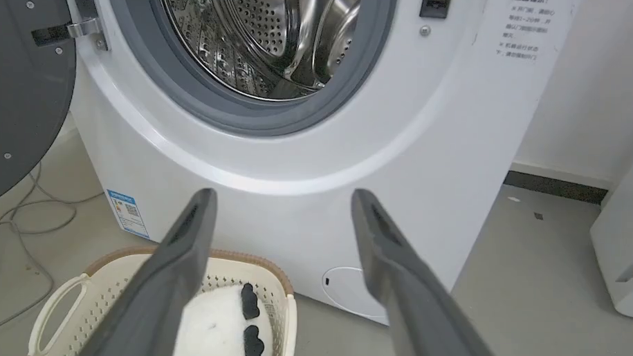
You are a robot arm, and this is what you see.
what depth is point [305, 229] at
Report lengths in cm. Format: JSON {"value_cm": 47.4}
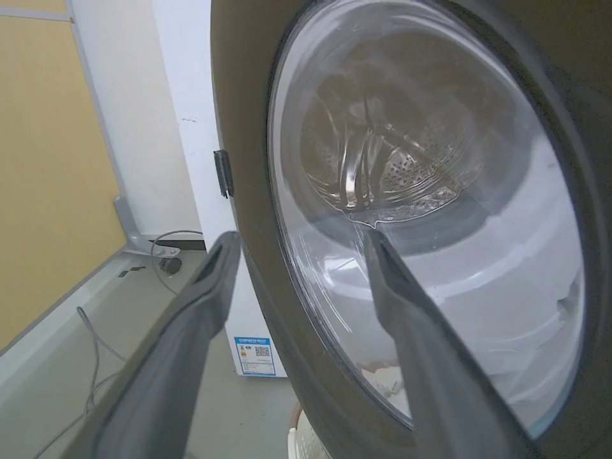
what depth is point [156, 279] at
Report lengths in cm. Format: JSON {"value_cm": 102.4}
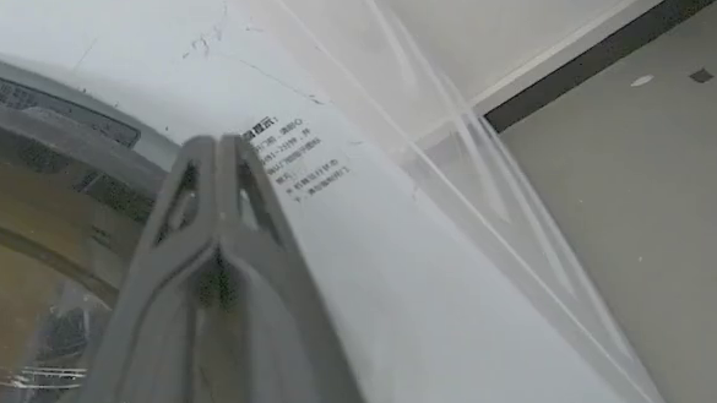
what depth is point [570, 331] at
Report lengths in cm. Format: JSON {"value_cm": 39.1}
